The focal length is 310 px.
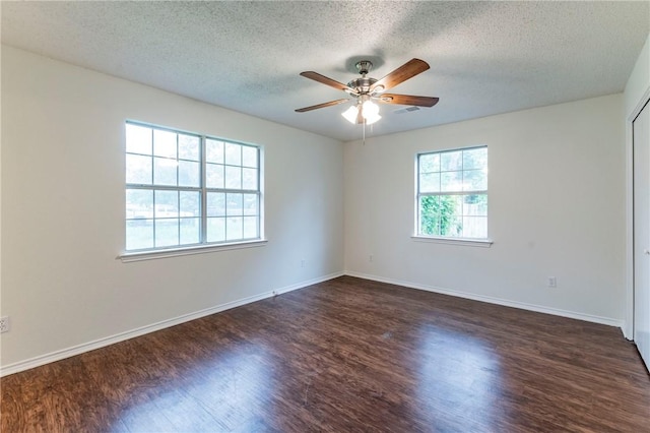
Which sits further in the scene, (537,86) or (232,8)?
(537,86)

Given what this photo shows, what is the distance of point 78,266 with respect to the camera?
2.72 m

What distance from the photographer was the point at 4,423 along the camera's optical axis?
5.97 feet

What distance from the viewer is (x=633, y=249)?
2.93 m

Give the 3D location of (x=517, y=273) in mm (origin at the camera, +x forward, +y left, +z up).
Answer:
(3926, -2469, -736)

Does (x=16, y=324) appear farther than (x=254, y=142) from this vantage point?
No

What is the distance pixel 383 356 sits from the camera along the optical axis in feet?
8.68

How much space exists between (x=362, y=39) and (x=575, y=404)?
286cm

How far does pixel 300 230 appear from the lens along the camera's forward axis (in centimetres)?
489

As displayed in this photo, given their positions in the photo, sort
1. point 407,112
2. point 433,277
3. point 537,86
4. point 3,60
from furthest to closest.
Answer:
point 433,277 > point 407,112 > point 537,86 > point 3,60

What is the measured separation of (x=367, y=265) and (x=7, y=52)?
496 centimetres

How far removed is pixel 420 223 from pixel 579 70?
2683mm

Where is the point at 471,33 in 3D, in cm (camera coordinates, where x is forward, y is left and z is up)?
(213, -102, 128)

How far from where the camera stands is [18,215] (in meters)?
2.42

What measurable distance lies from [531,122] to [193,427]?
4.55m

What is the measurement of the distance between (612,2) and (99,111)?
3.93 m

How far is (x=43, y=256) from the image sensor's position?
2541 millimetres

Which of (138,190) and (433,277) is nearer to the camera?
(138,190)

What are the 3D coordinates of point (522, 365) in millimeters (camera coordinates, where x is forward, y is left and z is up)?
(2488, -1606, -1210)

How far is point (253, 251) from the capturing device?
4195 millimetres

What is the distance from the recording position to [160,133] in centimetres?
335

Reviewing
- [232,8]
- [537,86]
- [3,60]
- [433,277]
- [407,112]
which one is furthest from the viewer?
[433,277]

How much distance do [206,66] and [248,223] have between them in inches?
83.2
